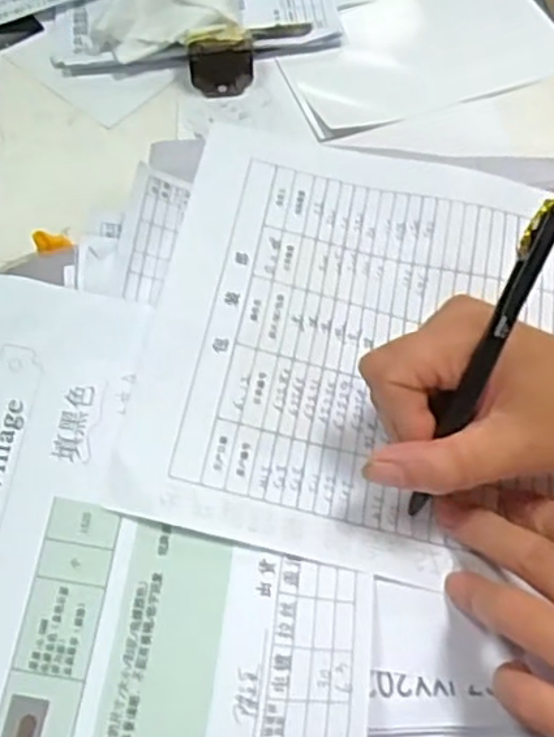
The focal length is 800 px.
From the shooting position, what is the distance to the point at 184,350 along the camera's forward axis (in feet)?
1.17

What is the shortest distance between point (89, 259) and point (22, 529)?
0.12 m

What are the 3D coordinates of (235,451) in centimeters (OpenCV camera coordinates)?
(-1.8, 3.5, 34.8)

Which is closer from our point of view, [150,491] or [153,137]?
[150,491]

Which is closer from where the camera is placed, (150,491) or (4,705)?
(4,705)

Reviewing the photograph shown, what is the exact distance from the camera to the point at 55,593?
31.8 cm

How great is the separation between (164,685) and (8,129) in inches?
16.24

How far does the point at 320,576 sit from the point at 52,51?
46.4 cm

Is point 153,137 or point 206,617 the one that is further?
point 153,137

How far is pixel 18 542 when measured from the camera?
32.3 centimetres

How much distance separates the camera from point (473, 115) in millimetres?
566

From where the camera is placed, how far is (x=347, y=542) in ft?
1.11

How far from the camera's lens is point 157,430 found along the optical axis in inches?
13.58

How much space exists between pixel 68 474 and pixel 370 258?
0.18 meters

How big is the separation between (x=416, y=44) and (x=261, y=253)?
313 mm

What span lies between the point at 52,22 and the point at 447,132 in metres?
0.33

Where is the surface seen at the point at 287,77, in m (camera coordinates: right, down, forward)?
(0.008, -0.221, 0.588)

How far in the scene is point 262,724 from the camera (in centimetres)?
29.7

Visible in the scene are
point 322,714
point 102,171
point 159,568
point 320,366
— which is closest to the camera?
point 322,714

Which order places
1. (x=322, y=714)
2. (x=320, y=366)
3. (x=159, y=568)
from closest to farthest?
(x=322, y=714) < (x=159, y=568) < (x=320, y=366)

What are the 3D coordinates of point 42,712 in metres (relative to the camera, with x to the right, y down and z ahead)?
(-0.086, 0.125, 0.299)

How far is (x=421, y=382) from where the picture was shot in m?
0.31

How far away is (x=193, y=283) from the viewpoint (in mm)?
370
